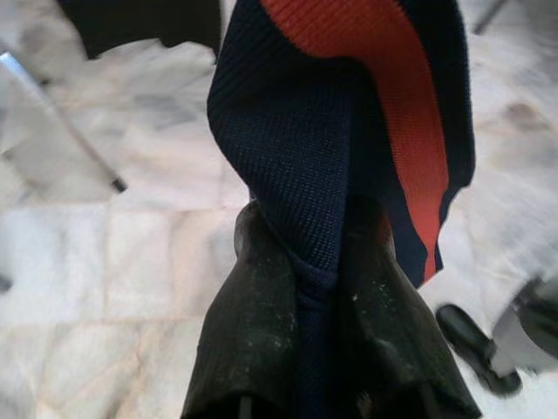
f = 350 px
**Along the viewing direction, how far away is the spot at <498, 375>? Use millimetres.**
596 millimetres or so.

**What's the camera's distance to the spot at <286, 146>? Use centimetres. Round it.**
Around 7 centimetres.

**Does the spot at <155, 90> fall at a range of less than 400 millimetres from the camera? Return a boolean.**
False

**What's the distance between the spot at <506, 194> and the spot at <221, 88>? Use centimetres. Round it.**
About 94 centimetres apart.

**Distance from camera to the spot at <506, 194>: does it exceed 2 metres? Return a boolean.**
False

